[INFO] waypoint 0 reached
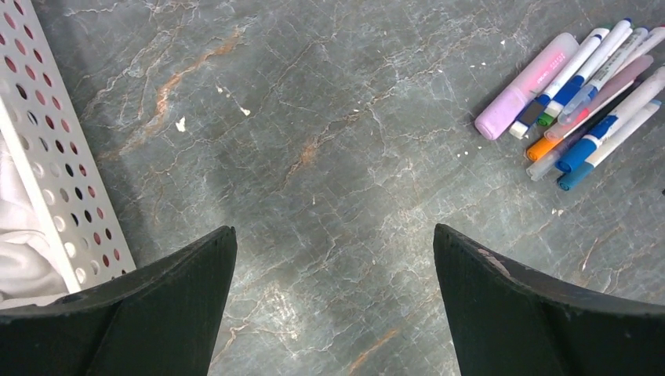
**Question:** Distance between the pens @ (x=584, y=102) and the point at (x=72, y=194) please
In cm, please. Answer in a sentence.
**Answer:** A string stretched from the pens @ (x=584, y=102) to the point at (x=72, y=194) would measure 37.4 cm.

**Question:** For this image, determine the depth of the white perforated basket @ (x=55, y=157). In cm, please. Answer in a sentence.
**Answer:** In this image, the depth of the white perforated basket @ (x=55, y=157) is roughly 19.1 cm.

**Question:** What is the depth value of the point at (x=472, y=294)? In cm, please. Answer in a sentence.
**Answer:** Looking through the camera, the point at (x=472, y=294) is about 10.5 cm away.

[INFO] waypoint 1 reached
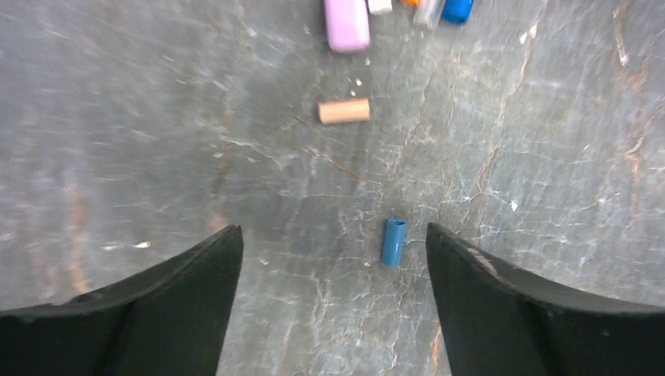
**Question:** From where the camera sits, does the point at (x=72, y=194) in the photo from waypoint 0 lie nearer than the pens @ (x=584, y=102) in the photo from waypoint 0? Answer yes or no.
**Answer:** Yes.

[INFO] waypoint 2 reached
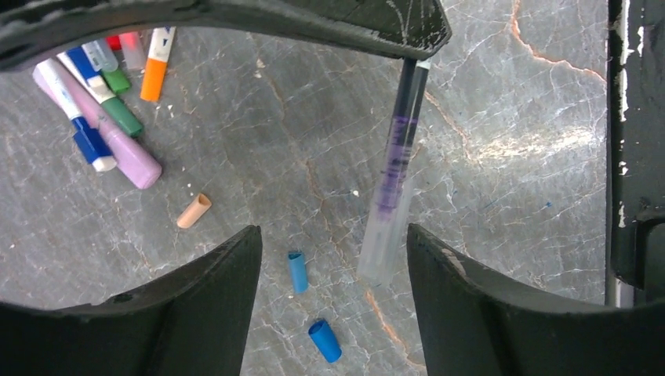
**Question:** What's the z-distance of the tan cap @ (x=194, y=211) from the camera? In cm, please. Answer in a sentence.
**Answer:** The range from the camera to the tan cap @ (x=194, y=211) is 26.1 cm.

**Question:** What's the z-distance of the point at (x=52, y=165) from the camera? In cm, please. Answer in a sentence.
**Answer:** The estimated depth of the point at (x=52, y=165) from the camera is 28.5 cm.

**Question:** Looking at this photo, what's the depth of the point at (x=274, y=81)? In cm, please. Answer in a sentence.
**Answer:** The range from the camera to the point at (x=274, y=81) is 23.1 cm.

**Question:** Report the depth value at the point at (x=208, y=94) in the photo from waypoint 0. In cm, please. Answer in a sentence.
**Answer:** The camera is separated from the point at (x=208, y=94) in the photo from waypoint 0 by 25.0 cm.

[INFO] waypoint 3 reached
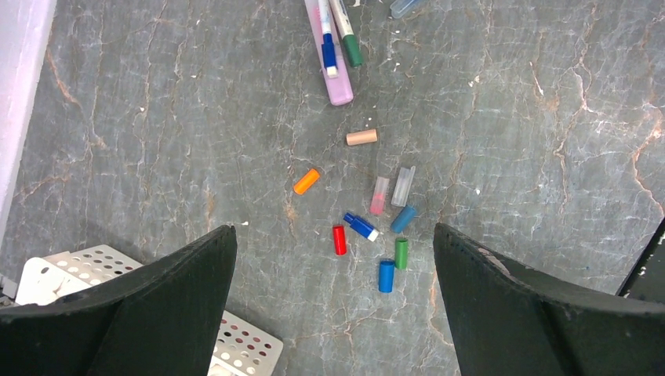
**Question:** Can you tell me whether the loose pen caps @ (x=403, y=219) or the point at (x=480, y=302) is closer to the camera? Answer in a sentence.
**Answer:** Of the loose pen caps @ (x=403, y=219) and the point at (x=480, y=302), the shallower in depth is the point at (x=480, y=302).

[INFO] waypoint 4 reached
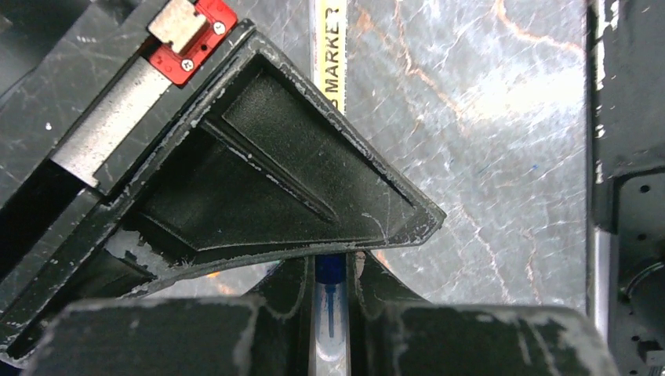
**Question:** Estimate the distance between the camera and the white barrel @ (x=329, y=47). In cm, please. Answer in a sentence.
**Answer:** The camera is separated from the white barrel @ (x=329, y=47) by 11.0 cm.

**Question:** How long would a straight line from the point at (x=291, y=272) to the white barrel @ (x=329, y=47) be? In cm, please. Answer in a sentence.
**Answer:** Going straight from the point at (x=291, y=272) to the white barrel @ (x=329, y=47) covers 7.2 cm.

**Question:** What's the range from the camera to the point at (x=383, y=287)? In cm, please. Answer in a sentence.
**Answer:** The distance from the camera to the point at (x=383, y=287) comes out to 8.1 cm.

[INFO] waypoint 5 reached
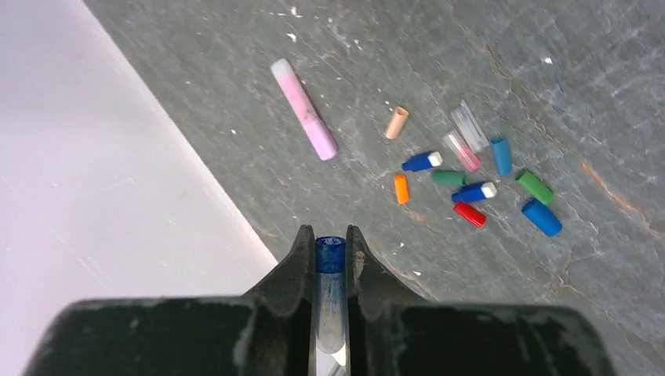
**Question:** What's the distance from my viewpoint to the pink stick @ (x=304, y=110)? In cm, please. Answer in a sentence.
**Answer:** The image puts the pink stick @ (x=304, y=110) at a depth of 36.5 cm.

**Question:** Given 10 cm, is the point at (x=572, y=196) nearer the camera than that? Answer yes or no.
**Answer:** No.

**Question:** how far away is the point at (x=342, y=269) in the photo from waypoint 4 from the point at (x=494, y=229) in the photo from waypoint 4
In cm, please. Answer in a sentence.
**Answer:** The Euclidean distance from the point at (x=494, y=229) in the photo from waypoint 4 to the point at (x=342, y=269) in the photo from waypoint 4 measures 21.6 cm.

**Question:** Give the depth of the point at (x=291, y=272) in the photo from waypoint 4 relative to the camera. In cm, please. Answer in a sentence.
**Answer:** The depth of the point at (x=291, y=272) in the photo from waypoint 4 is 9.1 cm.

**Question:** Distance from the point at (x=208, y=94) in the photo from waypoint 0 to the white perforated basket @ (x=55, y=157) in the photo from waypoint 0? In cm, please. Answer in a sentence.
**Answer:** Measured in 3D, the distance from the white perforated basket @ (x=55, y=157) in the photo from waypoint 0 to the point at (x=208, y=94) in the photo from waypoint 0 is 10.2 cm.

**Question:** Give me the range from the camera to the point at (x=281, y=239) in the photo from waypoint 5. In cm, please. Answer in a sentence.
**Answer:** The point at (x=281, y=239) in the photo from waypoint 5 sits 60.2 cm from the camera.

